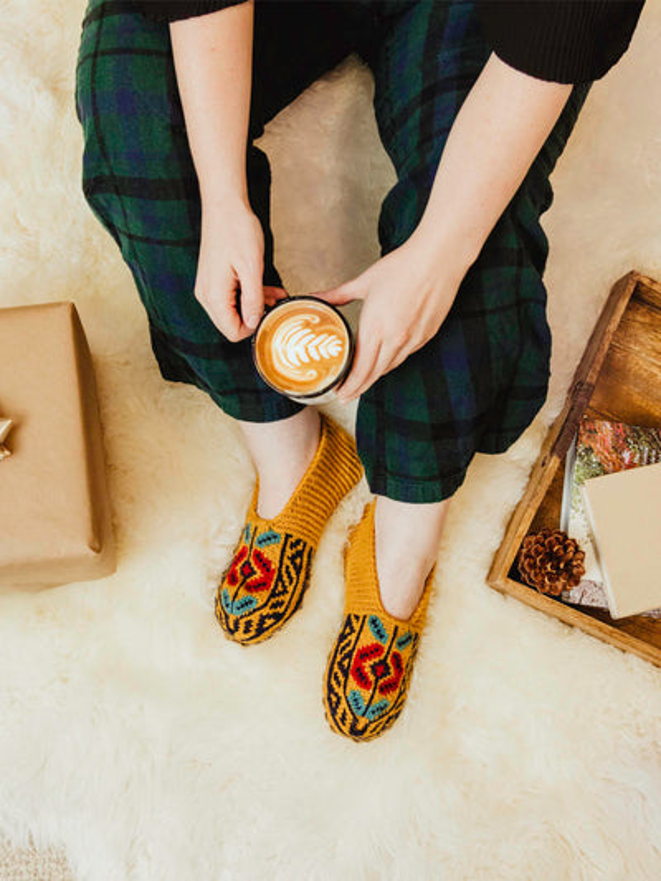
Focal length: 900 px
Prompt: how far is the mustard yellow knitted slipper @ [370, 645] from pixel [410, 319] in real life
Response: ~12.8 inches

Prompt: how far is pixel [27, 357] from pixel [519, 81] in real life
Response: ~16.8 inches

Prompt: how far is the pine cone @ [551, 561] from pixel [98, 658] in real life
Response: ~17.2 inches

Prompt: At what distance from the camera does the pine cone appear?
Response: ~32.4 inches

Prompt: Which one's nearer, the mustard yellow knitted slipper @ [370, 645] or pixel [410, 319]?
Response: pixel [410, 319]

